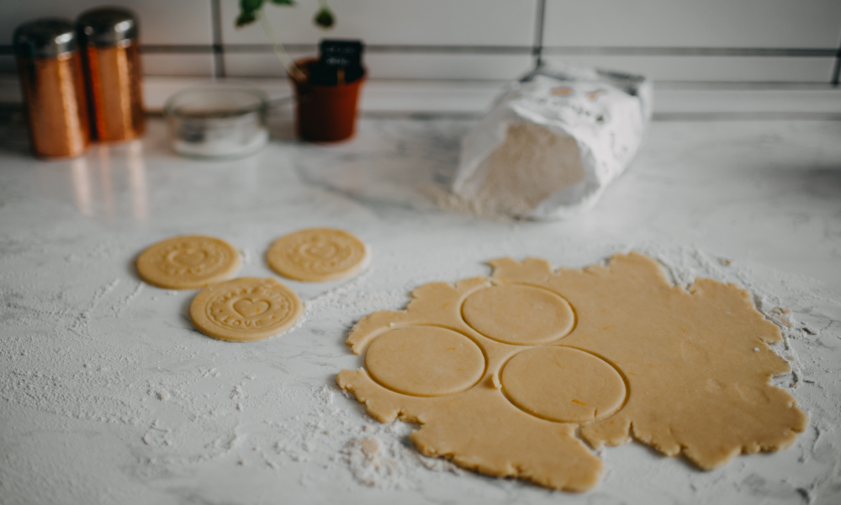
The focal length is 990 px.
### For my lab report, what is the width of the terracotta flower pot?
6.6 cm

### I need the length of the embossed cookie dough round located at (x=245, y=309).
Estimated 7.0 cm.

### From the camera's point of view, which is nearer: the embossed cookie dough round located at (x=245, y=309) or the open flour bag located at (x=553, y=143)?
The embossed cookie dough round is closest.

